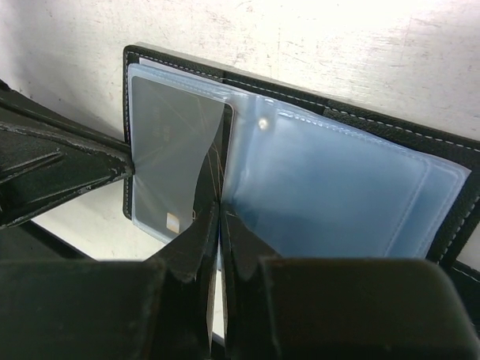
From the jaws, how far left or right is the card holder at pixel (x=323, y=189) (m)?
right 0.041 m

